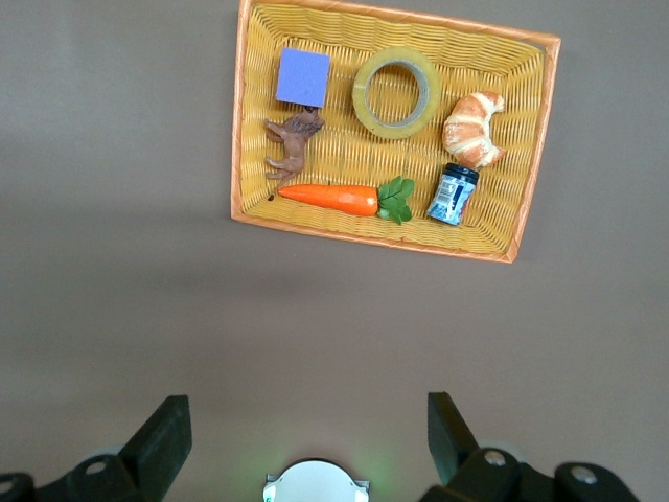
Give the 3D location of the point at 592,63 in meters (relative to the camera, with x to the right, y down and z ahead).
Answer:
(0.347, -0.258, 0.545)

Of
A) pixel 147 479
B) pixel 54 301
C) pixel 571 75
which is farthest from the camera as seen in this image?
pixel 54 301

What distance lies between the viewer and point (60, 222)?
1.995 feet

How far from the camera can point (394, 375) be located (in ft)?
2.141

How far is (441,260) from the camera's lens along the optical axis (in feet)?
2.002

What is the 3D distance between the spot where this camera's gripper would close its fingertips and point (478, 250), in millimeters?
450

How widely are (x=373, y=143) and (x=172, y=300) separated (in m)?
0.389

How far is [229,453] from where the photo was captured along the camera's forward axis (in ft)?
2.271

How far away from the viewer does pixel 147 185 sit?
59.4cm

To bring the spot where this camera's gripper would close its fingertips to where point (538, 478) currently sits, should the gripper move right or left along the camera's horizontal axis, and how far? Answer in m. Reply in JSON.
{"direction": "right", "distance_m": 0.063}

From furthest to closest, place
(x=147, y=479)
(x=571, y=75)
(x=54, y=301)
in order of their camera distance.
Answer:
(x=54, y=301), (x=571, y=75), (x=147, y=479)

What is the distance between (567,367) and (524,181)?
1.068ft

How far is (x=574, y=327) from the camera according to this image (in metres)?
0.630

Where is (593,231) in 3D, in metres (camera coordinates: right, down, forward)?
(0.381, -0.031, 0.596)

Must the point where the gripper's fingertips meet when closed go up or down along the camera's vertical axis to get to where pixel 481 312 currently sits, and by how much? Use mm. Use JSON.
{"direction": "down", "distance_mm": 33}

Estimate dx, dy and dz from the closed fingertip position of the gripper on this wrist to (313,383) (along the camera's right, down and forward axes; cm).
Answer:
(-2.8, 15.3, 49.3)

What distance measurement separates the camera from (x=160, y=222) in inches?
23.83

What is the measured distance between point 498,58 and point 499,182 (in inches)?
6.38

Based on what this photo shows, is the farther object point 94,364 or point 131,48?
point 94,364

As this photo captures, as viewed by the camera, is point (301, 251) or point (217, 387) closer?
point (301, 251)

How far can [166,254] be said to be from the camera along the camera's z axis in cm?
61.6

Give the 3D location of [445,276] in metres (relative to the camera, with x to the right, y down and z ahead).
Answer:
(0.166, 0.036, 0.615)

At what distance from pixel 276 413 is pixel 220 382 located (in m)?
0.107

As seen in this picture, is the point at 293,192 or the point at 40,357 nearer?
the point at 293,192

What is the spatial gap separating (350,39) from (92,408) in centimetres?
71.1

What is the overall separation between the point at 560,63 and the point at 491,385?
0.489 meters

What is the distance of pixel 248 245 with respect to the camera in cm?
61.0
